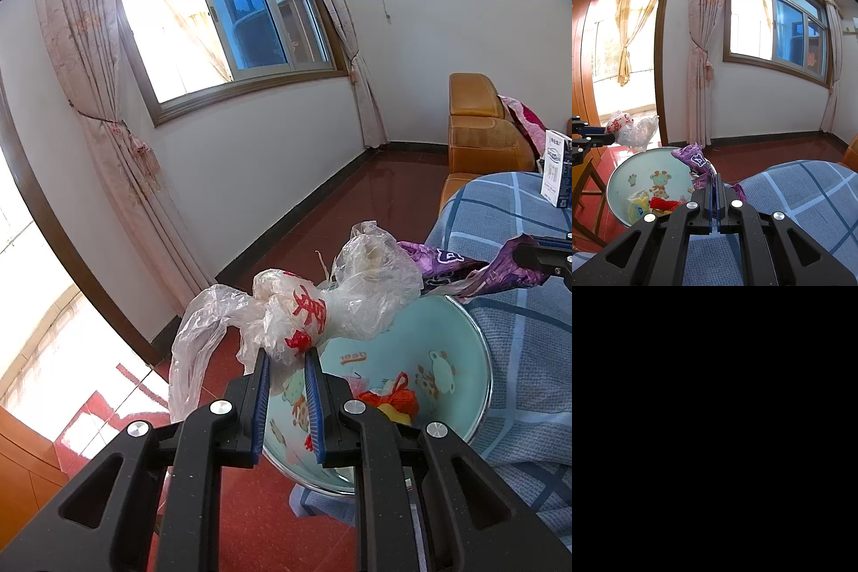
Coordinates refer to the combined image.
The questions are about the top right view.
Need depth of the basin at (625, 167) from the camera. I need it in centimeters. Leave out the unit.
26.2
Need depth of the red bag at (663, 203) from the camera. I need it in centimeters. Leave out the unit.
28.1
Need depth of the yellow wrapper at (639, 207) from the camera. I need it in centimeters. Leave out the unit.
21.5
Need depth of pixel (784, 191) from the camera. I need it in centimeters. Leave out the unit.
20.7
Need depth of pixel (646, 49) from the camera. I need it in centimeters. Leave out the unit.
194.6
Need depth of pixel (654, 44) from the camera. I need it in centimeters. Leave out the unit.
78.8
